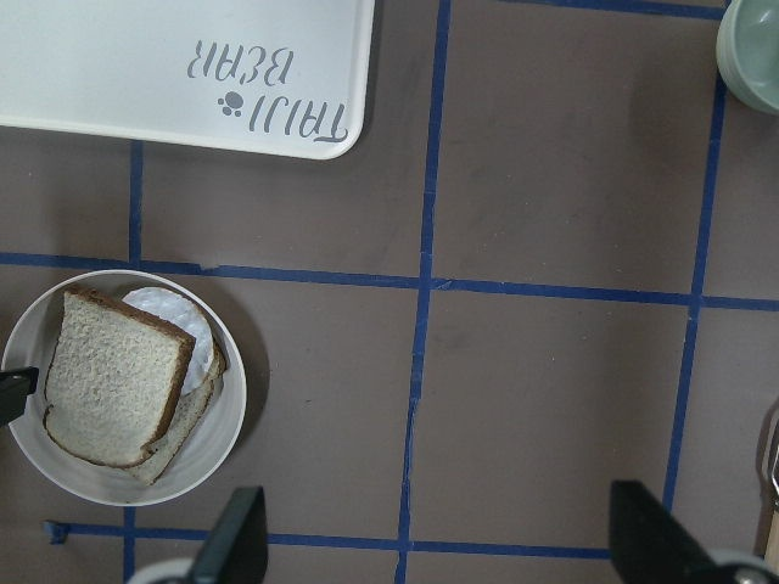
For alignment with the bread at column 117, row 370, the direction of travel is left.
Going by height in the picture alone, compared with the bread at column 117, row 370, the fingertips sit lower.
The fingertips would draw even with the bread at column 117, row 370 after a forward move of 0.28 m.
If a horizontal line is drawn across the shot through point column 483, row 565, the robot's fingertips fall above it.
